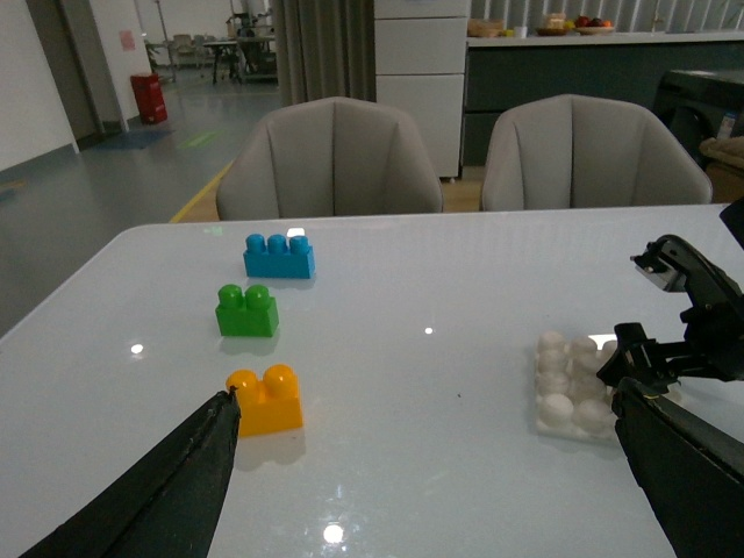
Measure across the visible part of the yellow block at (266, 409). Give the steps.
Physical size: about 5.2 cm
Edge pixels: (262, 378), (270, 433)
Size in the image = sqrt((270 - 262)^2 + (433 - 378)^2) = 56 px
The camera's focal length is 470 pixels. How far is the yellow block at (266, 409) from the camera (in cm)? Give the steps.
Depth = focal length * physical size / size in the image = 470 * 5.2 / 56 = 43.6 cm
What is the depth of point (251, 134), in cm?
104.4
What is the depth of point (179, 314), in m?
0.61
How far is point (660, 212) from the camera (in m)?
0.87
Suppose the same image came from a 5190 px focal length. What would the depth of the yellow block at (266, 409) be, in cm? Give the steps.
Depth = focal length * physical size / size in the image = 5190 * 5.2 / 56 = 481.9 cm
